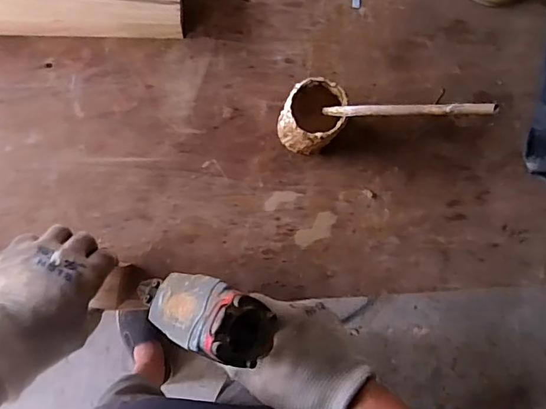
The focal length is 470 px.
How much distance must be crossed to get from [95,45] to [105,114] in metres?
0.082

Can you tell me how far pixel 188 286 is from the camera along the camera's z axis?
0.380 meters

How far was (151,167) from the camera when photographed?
0.543 metres

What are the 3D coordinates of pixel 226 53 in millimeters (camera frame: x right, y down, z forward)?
(-55, -182, 561)

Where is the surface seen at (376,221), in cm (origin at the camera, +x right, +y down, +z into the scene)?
(12.7, 2.1, 57.0)

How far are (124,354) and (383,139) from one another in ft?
3.155

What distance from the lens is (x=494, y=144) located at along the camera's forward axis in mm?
587

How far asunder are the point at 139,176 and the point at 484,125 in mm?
423

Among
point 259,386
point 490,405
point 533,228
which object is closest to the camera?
point 259,386

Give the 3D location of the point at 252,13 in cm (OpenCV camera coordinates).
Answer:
(-2.4, -22.9, 56.0)

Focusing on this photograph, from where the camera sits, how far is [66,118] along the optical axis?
539 mm

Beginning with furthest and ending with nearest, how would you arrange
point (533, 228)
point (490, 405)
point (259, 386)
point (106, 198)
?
point (490, 405), point (533, 228), point (106, 198), point (259, 386)

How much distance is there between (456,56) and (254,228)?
1.100ft

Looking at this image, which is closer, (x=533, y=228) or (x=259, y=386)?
(x=259, y=386)

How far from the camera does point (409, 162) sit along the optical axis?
1.879 feet

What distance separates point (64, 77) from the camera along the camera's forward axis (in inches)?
21.20

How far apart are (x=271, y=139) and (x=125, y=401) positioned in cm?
46.7

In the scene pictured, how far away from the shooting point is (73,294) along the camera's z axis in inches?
15.91

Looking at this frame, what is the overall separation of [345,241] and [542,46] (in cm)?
35.2

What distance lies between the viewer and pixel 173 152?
550 millimetres

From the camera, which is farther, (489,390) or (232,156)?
(489,390)

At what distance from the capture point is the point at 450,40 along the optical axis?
579 millimetres

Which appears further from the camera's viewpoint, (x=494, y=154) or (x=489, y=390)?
(x=489, y=390)
